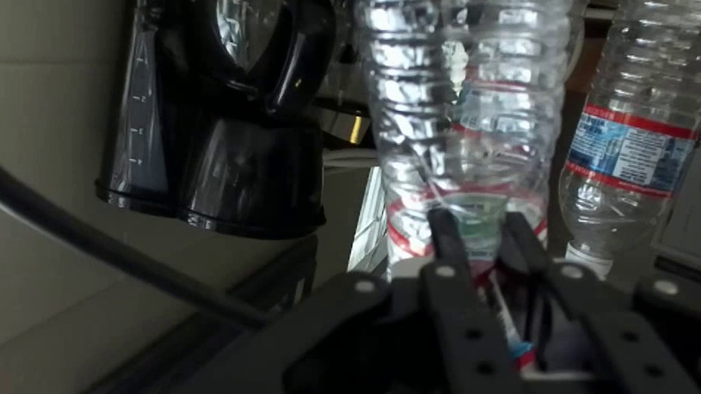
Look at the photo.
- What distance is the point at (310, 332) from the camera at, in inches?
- Approximately 4.1 inches.
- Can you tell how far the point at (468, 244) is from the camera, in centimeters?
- Approximately 16.3 centimeters.
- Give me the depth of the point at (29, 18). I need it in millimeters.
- Approximately 355 millimeters.
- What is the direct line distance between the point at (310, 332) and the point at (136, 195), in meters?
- Approximately 0.318 meters.
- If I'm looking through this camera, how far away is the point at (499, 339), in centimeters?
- Approximately 9.5 centimeters.
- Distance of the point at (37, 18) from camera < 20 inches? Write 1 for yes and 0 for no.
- 1
